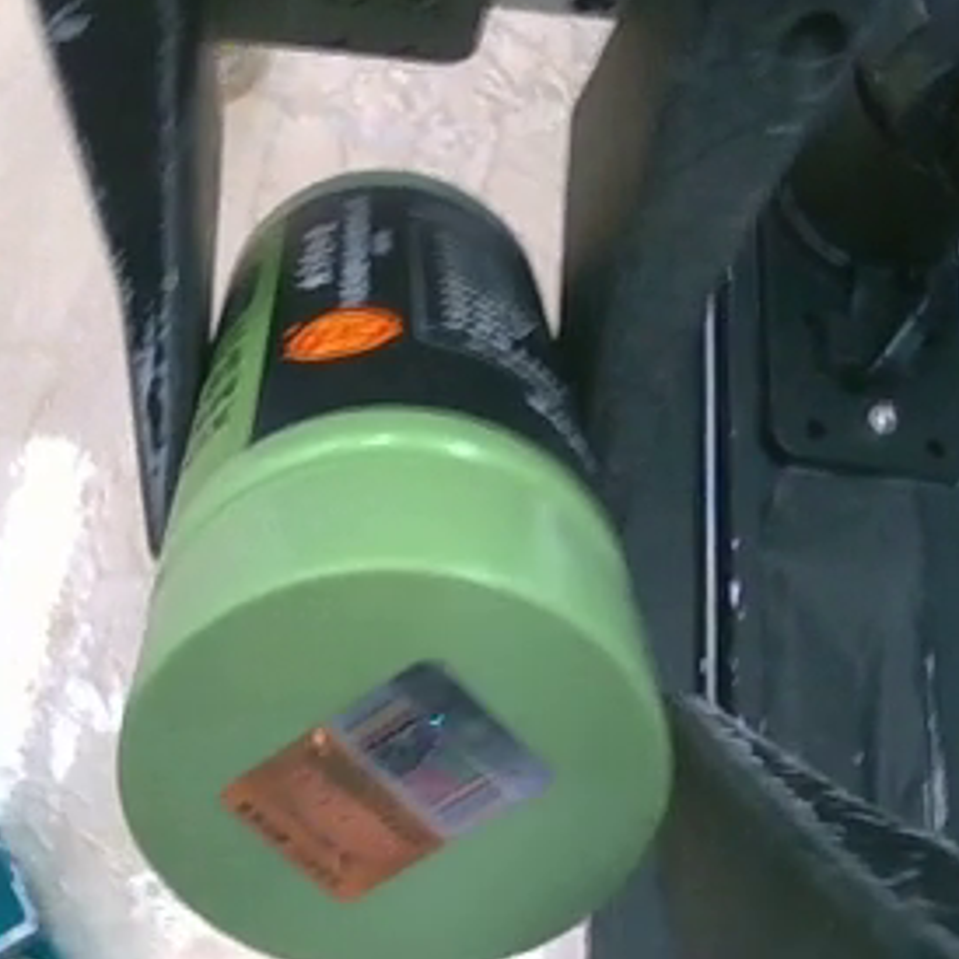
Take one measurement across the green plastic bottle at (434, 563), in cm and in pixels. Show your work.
Actual size: about 4.4 cm
Endpoints: (144, 642), (604, 518)
Size in the image = sqrt((604 - 144)^2 + (642 - 518)^2) = 476 px
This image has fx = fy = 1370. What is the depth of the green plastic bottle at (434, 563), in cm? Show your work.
Depth = focal length * actual size / size in the image = 1370 * 4.4 / 476 = 12.7 cm
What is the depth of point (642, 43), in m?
0.165
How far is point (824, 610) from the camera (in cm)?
41.9
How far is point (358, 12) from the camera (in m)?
0.189
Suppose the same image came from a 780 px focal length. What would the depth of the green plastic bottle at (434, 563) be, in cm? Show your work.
Depth = focal length * actual size / size in the image = 780 * 4.4 / 476 = 7.2 cm
